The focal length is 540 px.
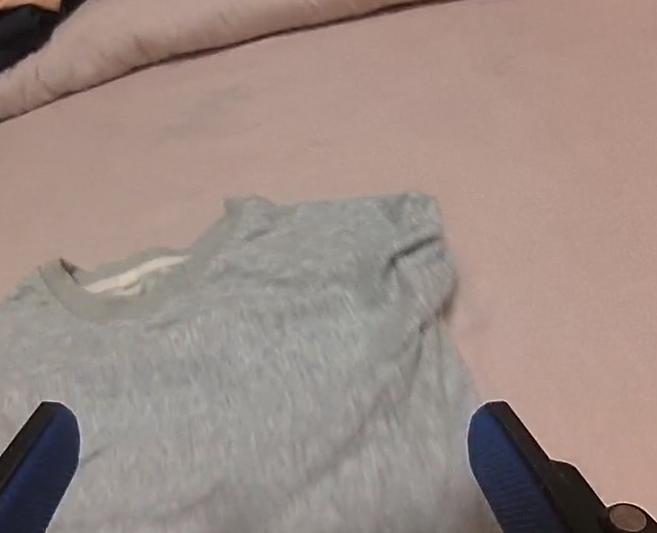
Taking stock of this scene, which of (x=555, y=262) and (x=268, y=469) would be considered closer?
(x=268, y=469)

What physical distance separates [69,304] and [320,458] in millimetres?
209

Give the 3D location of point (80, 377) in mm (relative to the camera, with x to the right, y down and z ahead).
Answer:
(-146, 66, 290)

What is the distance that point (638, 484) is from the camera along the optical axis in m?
0.18

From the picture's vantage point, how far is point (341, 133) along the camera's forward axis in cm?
39.7

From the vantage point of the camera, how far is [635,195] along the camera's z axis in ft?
0.95

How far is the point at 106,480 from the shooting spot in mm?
239

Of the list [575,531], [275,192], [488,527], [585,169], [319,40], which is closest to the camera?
[575,531]

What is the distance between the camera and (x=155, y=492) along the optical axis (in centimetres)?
23.0

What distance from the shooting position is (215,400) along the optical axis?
0.26 metres

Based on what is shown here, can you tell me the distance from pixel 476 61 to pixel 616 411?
32.3cm

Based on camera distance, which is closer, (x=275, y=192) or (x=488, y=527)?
(x=488, y=527)

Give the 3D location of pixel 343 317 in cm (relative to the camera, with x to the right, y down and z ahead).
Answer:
(0.8, 2.6, 27.3)

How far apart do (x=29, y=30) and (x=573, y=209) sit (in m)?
0.65

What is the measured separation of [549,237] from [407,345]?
0.11m

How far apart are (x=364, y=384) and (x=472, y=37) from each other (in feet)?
1.18

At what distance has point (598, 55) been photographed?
39.8cm

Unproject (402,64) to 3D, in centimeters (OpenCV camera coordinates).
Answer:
(6.7, -17.6, 44.8)

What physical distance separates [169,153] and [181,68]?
0.570 feet

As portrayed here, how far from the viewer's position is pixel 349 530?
20.1 cm

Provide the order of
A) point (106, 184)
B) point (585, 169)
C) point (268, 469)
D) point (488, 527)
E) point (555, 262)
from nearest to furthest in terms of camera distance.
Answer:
point (488, 527) → point (268, 469) → point (555, 262) → point (585, 169) → point (106, 184)

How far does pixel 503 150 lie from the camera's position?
0.34 metres

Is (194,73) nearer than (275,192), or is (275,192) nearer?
(275,192)
